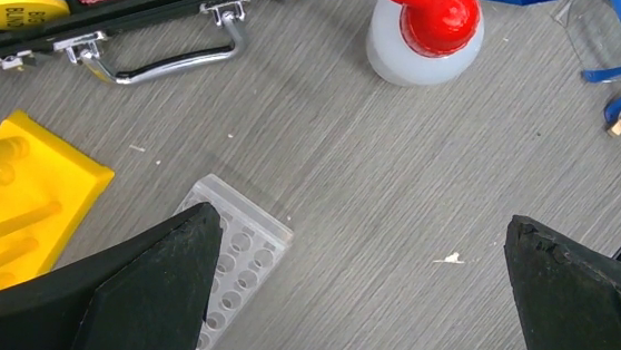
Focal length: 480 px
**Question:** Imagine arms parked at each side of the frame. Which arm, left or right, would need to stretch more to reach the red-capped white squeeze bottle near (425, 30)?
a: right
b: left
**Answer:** b

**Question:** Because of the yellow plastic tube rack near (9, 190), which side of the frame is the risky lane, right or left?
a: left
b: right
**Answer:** a

